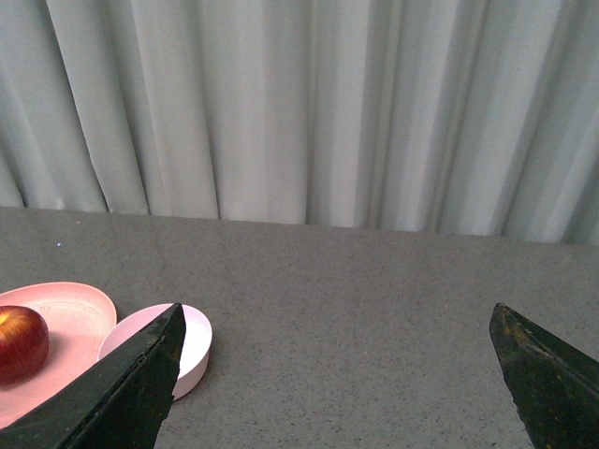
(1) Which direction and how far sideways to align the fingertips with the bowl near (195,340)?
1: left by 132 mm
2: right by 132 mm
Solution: 1
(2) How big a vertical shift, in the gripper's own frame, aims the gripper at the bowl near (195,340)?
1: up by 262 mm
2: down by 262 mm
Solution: 2
